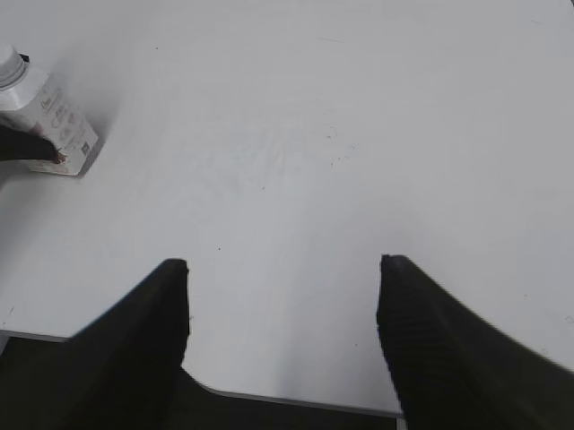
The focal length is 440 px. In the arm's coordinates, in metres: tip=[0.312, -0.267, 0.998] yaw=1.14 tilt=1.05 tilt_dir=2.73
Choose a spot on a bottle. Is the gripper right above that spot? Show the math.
Bottle: pixel (55, 125)
Spot straight below the gripper: (290, 427)
Gap right in the image ≈ -0.210 m
Gap up in the image ≈ 0.246 m
Image right, in the arm's axes = (cos(yaw), sin(yaw)) = (cos(1.14), sin(1.14)) = (0.418, 0.909)
Image up, in the arm's axes = (-sin(yaw), cos(yaw)) = (-0.909, 0.418)
Move = gap right × image right + gap up × image up = -0.210 × (0.418, 0.909) + 0.246 × (-0.909, 0.418) = (-0.311, -0.088) m
Target = tip + move = (0.312, -0.267) + (-0.311, -0.088) = (0.001, -0.355) m
Distance to move = √((-0.311)² + (-0.088)²) = 0.323 m
Lined up (within 0.02 m)? 0.323 ≥ 0.02, so no
